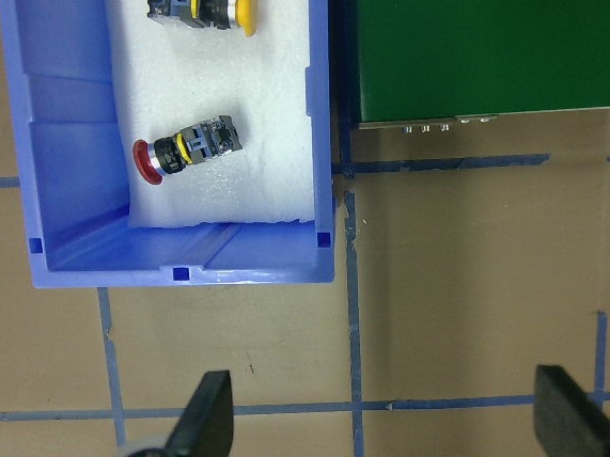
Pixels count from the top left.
Input: lateral delta fingertips to the yellow button located at (246, 3)
No need to be exact.
Output: 8 cm to the left
Input: Self-check: in my camera frame, up or down to aim at the yellow button located at (246, 3)?
Output: up
Input: From the tips of the fingers, how far forward along the approach axis is the yellow button located at (246, 3)? No need to be exact.
Output: 24 cm
